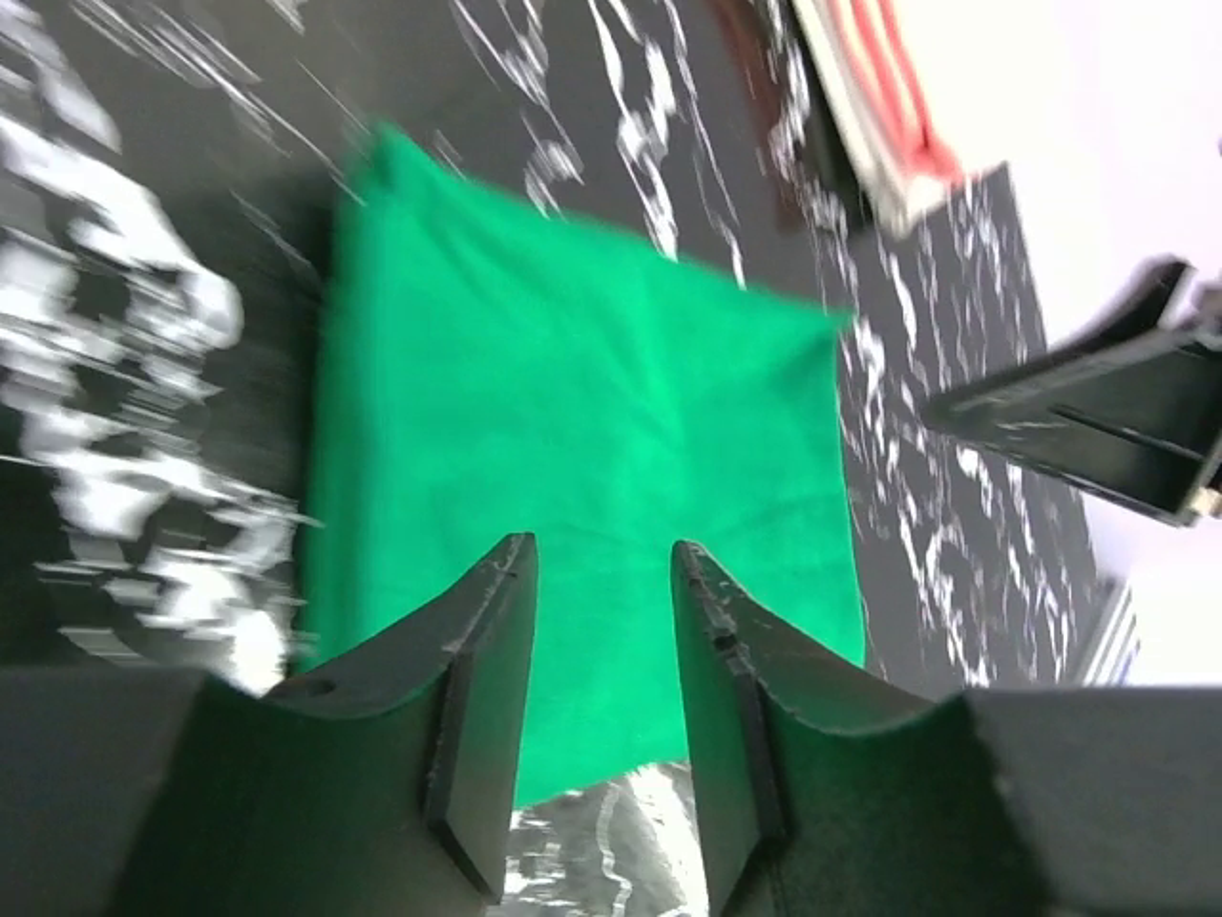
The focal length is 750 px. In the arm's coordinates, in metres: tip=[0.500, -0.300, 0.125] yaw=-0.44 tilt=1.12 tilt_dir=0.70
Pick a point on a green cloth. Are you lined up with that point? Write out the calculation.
Green cloth: pixel (541, 377)
Where the gripper would land if lowered vertically: (416, 552)
Offset right in the image ≈ 0.041 m
Offset up in the image ≈ 0.057 m
Image right, in the arm's axes = (cos(yaw), sin(yaw)) = (cos(-0.44), sin(-0.44)) = (0.905, -0.426)
Image up, in the arm's axes = (-sin(yaw), cos(yaw)) = (0.426, 0.905)
Move = offset right × image right + offset up × image up = 0.041 × (0.905, -0.426) + 0.057 × (0.426, 0.905) = (0.061, 0.034) m
Goal = tip + move = (0.500, -0.300) + (0.061, 0.034) = (0.561, -0.266) m
Length of the move = √(0.061² + 0.034²) = 0.070 m
Lined up (within 0.02 m)? 0.070 ≥ 0.02, so no
